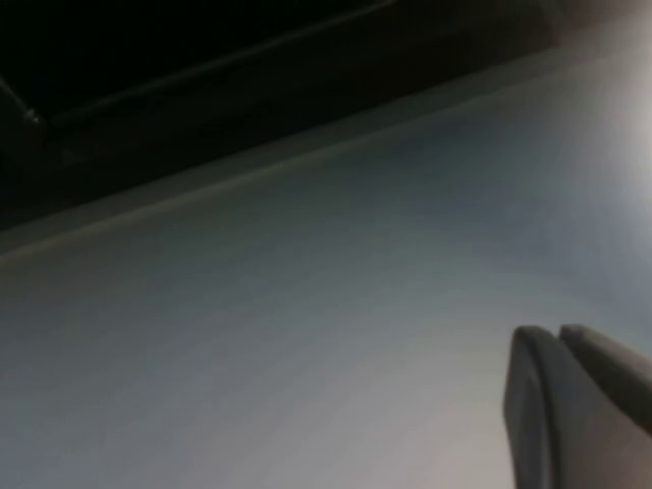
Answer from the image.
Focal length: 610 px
the spot at (x=528, y=469) distance from viewpoint:
10.3 cm.
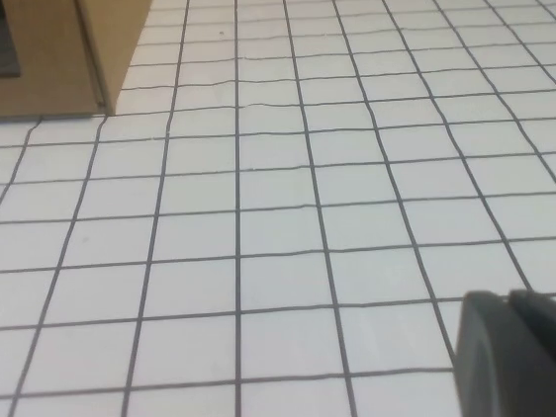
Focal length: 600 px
the spot at (x=488, y=360) distance from viewpoint:
9.5 cm.
